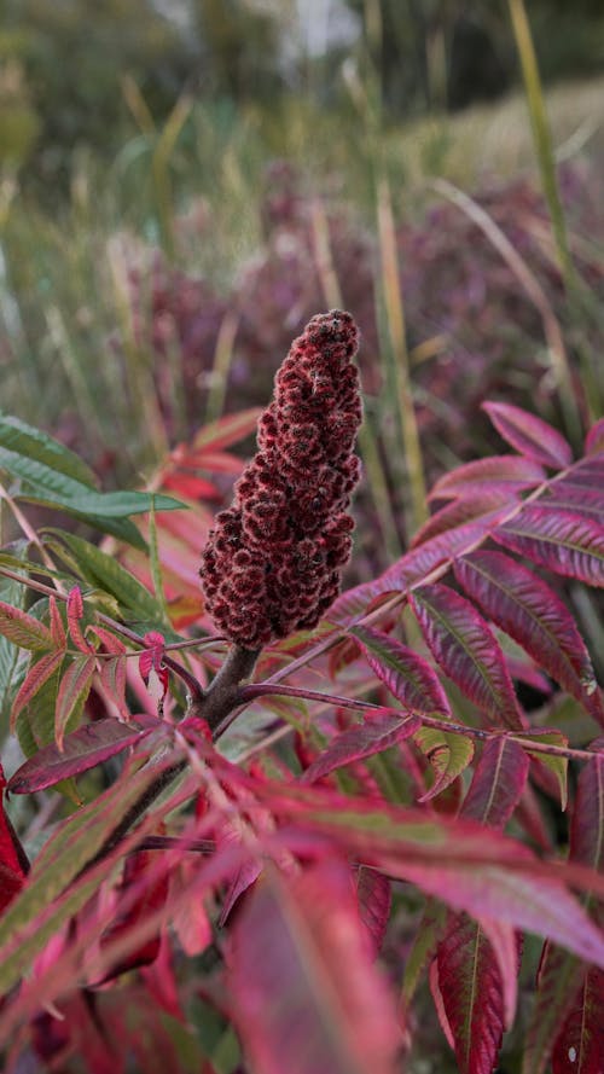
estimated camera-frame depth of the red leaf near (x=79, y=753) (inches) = 21.5
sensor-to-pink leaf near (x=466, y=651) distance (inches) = 24.1
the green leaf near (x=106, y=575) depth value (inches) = 25.5
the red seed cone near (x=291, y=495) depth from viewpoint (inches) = 23.3
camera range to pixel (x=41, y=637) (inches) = 22.0
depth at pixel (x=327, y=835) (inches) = 15.8
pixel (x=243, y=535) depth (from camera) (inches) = 23.8
